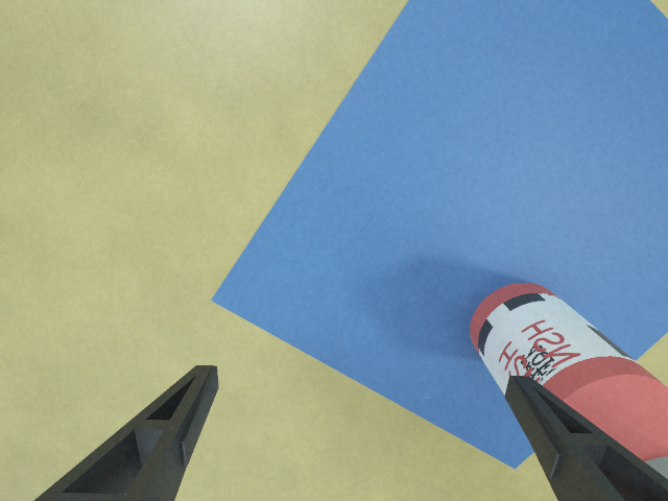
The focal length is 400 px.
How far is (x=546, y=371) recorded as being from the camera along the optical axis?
19.0cm

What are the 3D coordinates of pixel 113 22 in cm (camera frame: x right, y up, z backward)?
(-11.0, 11.3, -19.7)

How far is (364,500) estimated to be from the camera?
323 mm

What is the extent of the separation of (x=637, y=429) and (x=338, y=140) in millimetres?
189

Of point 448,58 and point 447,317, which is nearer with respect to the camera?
point 448,58

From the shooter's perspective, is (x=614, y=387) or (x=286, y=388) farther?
(x=286, y=388)

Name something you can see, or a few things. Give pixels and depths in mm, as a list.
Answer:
- bottle [573,366]: 183 mm

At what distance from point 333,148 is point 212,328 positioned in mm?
140

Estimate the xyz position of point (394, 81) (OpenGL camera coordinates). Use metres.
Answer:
(0.032, 0.090, -0.211)

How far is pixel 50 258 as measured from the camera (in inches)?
9.43

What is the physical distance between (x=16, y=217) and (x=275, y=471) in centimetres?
24.8

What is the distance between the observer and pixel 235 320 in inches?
10.23

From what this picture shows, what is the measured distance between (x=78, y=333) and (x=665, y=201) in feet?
1.236

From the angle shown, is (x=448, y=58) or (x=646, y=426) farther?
(x=448, y=58)

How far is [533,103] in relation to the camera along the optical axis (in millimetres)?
218

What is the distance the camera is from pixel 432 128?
8.68 inches

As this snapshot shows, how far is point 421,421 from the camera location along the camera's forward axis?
11.65 inches

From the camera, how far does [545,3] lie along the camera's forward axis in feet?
0.659
